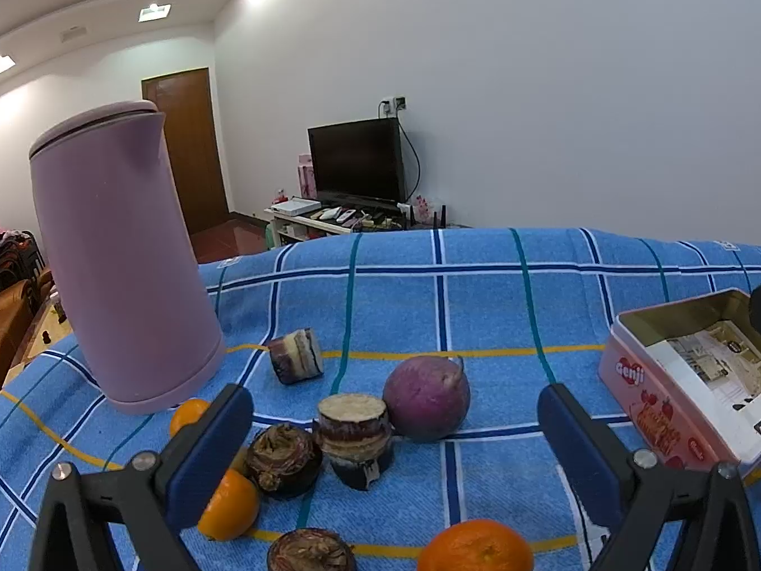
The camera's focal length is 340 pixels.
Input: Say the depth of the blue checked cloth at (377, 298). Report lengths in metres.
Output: Roughly 0.296 m.
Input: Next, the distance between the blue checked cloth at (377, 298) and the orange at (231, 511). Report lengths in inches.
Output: Roughly 8.1 in.
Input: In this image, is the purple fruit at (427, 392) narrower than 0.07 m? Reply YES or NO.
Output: YES.
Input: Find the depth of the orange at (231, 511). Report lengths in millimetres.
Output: Roughly 128 mm.
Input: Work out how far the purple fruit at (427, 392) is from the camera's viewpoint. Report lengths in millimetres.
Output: Roughly 173 mm.
